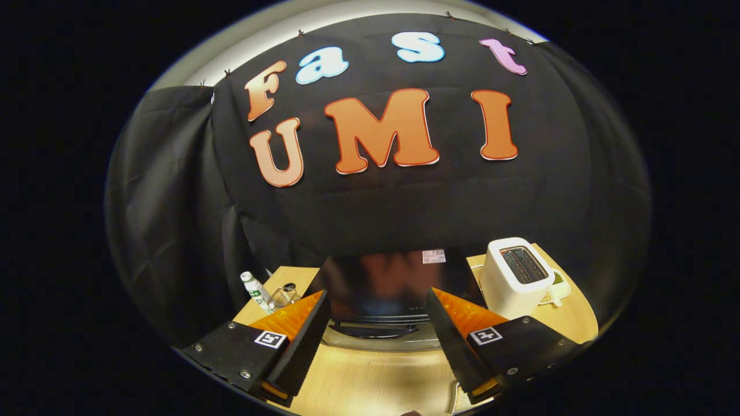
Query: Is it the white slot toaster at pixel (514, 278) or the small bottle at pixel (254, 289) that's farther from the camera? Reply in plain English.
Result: Probably the small bottle.
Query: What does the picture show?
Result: A fisheye view past two black and orange gripper fingers shows a wooden table with a dark screen, a white toaster and small containers, in front of a black curtain with colourful letters.
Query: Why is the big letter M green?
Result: The big letter M is actually orange, not green.
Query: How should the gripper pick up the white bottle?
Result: Close the fingers gently around its body and lift it straight up, without knocking the small container beside it.
